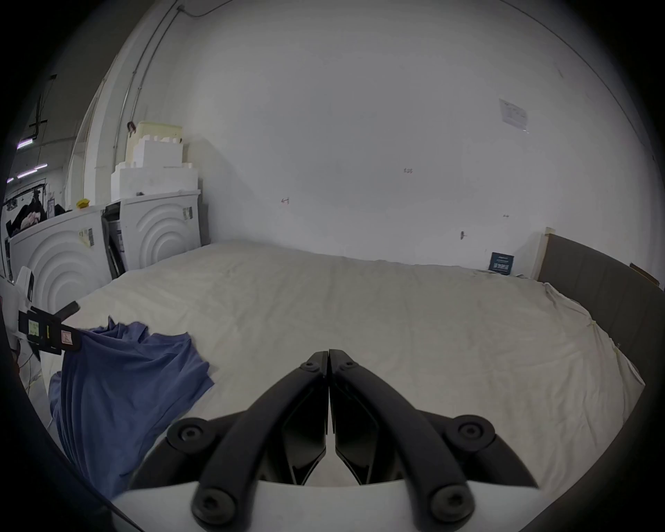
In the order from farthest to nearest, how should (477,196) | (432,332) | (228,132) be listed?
(228,132)
(477,196)
(432,332)

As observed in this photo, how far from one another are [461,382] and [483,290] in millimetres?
534

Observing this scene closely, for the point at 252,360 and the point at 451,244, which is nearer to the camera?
the point at 252,360

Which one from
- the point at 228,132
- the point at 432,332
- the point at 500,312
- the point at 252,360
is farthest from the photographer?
the point at 228,132

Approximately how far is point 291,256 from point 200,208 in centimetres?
91.4

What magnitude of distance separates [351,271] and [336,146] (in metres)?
0.651

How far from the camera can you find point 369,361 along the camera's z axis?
1.112 ft

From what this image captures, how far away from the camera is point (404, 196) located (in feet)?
2.992

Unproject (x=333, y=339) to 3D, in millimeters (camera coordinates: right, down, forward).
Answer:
(1, 152, 395)

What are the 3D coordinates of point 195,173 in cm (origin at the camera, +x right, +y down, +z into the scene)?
(-91.6, -61.8, 100.8)

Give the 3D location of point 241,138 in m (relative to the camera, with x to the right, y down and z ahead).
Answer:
(-0.569, -0.801, 0.978)

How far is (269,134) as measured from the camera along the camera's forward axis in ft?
3.088

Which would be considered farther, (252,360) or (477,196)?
(477,196)

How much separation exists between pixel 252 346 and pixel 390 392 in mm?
359

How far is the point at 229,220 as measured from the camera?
1.173 meters

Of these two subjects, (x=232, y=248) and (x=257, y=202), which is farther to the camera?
(x=257, y=202)

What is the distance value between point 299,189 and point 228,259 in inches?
20.64

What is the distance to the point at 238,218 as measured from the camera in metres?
1.153

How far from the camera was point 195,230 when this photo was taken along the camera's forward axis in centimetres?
106.0

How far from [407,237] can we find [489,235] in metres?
0.491

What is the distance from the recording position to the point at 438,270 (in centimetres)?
84.2

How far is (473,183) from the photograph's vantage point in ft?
2.619

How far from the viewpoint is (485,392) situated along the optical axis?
238 millimetres
